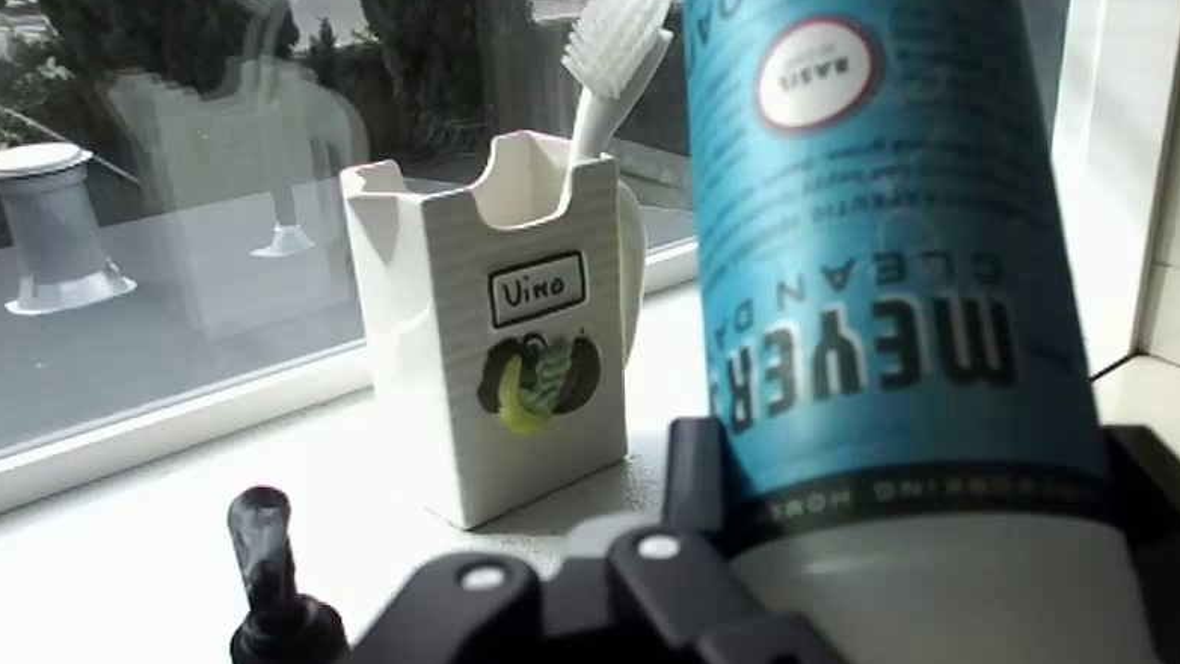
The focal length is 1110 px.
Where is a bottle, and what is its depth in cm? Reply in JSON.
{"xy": [924, 533], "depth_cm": 13.1}
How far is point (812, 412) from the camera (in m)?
0.14
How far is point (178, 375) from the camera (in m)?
0.72
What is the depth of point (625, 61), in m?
0.54
